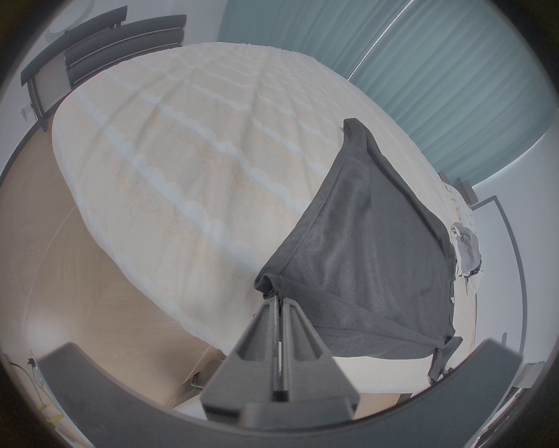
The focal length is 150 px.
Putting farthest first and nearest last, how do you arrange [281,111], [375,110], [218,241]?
[375,110] > [281,111] > [218,241]

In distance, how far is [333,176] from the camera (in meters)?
0.194

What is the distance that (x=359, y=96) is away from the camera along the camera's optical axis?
59.4 cm

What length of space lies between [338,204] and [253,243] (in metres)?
0.109

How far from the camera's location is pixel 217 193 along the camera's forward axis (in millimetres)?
131

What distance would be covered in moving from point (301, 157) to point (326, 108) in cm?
24.4

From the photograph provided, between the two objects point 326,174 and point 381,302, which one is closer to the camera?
point 381,302

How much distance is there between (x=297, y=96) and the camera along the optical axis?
0.274 m

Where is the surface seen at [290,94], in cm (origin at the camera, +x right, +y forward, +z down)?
(2.4, 26.7, -28.1)

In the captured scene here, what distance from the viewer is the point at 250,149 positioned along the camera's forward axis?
6.49 inches

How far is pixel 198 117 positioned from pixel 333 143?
218 mm

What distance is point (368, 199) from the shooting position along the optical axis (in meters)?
0.207

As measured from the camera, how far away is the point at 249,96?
0.673 ft

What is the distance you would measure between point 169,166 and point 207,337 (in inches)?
6.22

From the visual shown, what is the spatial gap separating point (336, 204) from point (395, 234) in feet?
0.458

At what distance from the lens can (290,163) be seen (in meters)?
0.181

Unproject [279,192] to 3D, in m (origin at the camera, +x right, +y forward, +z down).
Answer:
(0.000, 0.160, -0.034)

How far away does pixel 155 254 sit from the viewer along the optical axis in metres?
0.098

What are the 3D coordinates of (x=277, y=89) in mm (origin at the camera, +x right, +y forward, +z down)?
(-5, 257, -289)

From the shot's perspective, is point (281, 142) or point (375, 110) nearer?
point (281, 142)

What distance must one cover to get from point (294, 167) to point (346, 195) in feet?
0.248

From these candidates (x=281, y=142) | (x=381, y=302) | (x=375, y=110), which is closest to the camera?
(x=381, y=302)

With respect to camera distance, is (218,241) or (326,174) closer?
(218,241)
